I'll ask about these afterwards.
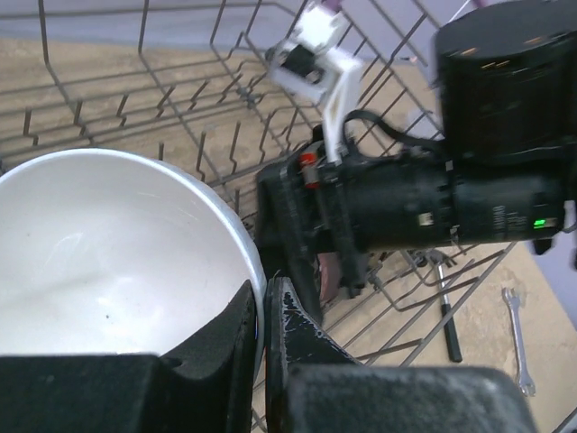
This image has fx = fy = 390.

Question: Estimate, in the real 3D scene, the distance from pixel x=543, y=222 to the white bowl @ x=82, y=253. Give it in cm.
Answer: 21.8 centimetres

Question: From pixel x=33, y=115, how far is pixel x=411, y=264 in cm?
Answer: 51.4 centimetres

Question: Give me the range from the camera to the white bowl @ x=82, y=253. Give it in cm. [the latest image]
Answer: 16.6 centimetres

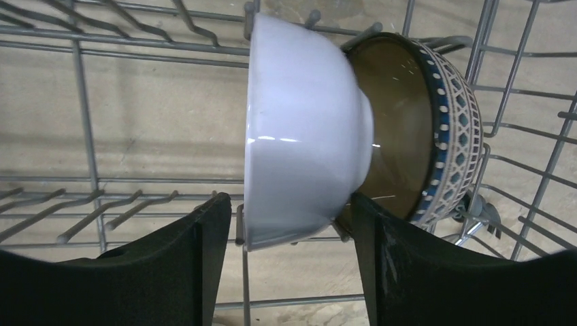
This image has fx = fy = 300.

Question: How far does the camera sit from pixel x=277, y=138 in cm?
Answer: 10.8 centimetres

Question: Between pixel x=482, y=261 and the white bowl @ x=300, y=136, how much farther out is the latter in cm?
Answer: 4.5 centimetres

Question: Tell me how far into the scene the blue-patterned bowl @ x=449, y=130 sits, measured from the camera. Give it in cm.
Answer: 11.7 centimetres

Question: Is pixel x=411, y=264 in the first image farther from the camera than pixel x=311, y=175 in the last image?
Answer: Yep

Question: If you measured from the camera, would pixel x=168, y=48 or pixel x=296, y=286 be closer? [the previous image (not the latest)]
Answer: Pixel x=296, y=286

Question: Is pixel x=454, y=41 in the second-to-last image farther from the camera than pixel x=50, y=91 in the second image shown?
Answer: Nope

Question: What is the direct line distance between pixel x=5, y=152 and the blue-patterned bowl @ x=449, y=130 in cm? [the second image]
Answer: 30.5 centimetres

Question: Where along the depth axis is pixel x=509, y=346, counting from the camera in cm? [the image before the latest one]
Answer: 59.3 centimetres

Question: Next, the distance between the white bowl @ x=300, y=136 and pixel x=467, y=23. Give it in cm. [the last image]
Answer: 23.4 centimetres

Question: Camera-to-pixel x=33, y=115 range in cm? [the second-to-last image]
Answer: 42.7 centimetres

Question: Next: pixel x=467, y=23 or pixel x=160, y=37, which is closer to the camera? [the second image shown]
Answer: Pixel x=160, y=37

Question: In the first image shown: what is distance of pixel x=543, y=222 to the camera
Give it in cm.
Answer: 19.1 centimetres

